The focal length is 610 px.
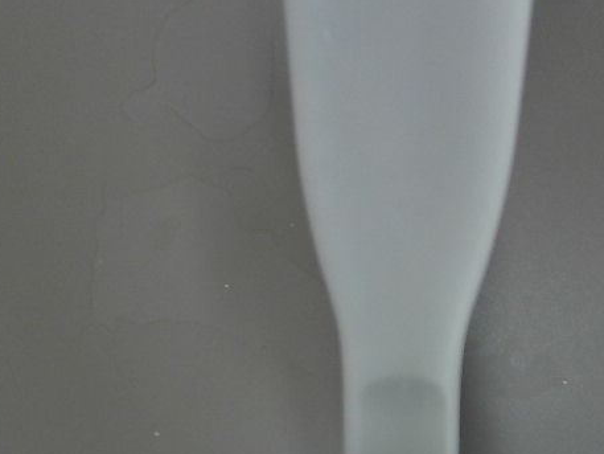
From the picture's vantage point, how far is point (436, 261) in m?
0.16

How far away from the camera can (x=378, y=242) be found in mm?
158

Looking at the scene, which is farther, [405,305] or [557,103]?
[557,103]

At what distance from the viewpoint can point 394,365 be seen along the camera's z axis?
0.502ft

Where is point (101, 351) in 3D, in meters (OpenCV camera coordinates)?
(-0.111, 0.069, 0.347)

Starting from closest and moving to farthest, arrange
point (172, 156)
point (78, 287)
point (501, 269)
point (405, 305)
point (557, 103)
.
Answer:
1. point (405, 305)
2. point (557, 103)
3. point (501, 269)
4. point (172, 156)
5. point (78, 287)

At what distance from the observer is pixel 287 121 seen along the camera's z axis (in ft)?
0.97

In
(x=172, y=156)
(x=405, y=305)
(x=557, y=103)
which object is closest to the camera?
(x=405, y=305)

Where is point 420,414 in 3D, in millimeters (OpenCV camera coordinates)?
(30, 47, 151)

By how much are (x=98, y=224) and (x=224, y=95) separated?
9.8 cm

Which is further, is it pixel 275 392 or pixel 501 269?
pixel 275 392

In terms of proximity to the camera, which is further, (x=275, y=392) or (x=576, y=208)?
(x=275, y=392)

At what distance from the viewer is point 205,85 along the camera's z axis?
30.1cm

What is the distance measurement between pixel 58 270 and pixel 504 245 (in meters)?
0.24

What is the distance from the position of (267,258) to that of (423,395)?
16.8cm

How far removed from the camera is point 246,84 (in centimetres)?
29.6

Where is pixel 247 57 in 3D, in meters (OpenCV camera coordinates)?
(-0.026, -0.081, 0.293)

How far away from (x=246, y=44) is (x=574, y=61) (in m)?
0.15

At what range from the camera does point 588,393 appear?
0.29m

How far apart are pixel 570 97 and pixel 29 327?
1.011 feet

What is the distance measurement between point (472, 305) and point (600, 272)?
0.06 m

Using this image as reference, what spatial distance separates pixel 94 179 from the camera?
1.070 ft

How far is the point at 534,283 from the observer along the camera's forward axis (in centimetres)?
28.2
